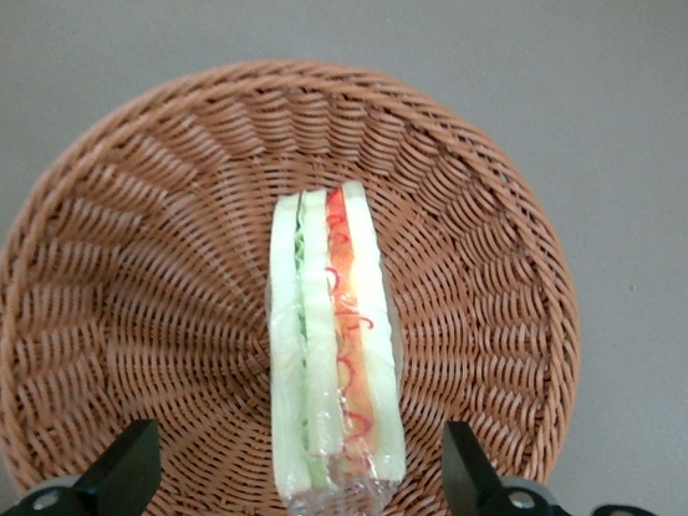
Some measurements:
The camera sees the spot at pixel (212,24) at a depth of 11.1 inches.
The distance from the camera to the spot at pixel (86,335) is 10.4 inches.
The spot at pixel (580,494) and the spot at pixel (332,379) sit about 9.3 inches from each other.
